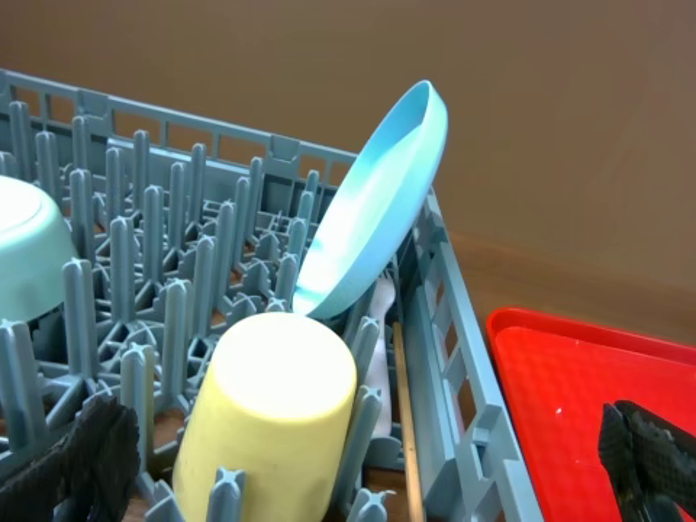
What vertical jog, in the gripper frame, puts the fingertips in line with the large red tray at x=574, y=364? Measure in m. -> It's 0.201 metres down in the gripper's frame.
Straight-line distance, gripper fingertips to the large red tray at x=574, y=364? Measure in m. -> 0.388 metres in a straight line.
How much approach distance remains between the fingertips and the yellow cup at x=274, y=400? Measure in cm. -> Roughly 5.8 centimetres.
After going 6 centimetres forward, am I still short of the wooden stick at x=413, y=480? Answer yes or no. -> yes
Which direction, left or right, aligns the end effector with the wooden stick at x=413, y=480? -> I'd say right.
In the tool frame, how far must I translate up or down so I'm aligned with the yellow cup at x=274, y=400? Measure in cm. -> The gripper should go 4.6 centimetres down.
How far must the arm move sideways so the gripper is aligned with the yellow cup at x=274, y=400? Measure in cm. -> Approximately 3.4 centimetres left.
